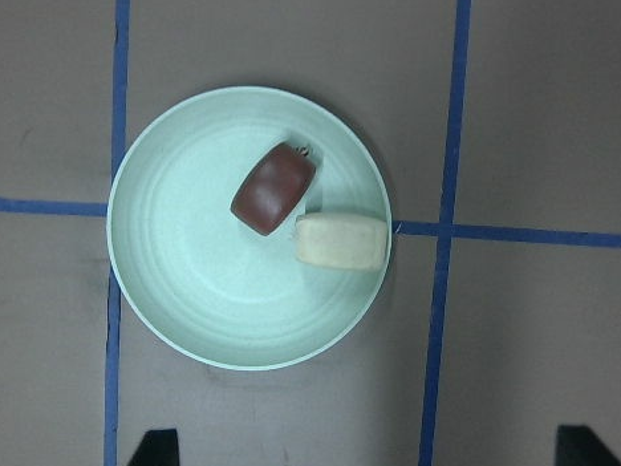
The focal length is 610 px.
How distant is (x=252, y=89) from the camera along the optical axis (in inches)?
16.18

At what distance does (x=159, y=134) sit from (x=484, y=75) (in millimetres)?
231

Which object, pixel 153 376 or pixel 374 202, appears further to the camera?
pixel 153 376

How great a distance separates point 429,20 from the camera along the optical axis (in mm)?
427

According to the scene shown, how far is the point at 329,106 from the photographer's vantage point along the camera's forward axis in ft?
1.44

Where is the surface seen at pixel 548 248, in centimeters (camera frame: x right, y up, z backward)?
(17.3, -1.2, -44.3)

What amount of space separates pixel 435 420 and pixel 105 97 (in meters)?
0.34

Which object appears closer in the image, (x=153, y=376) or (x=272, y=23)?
(x=272, y=23)

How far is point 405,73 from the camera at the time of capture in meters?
0.43

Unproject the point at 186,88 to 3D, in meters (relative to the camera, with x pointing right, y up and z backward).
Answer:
(-0.090, 0.105, -0.442)

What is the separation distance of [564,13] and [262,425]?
1.217 ft

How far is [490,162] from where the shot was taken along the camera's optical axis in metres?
0.44

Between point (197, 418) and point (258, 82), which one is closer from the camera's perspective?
point (258, 82)

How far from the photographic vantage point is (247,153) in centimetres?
44.1

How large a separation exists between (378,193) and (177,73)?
16.9 centimetres

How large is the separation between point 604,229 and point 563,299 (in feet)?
0.19

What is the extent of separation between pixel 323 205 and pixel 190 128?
10.8 centimetres

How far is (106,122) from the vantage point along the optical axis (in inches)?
17.63

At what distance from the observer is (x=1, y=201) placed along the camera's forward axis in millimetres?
459

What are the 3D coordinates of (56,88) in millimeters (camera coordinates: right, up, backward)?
(-185, 105, -447)

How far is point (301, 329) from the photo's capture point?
1.469 ft
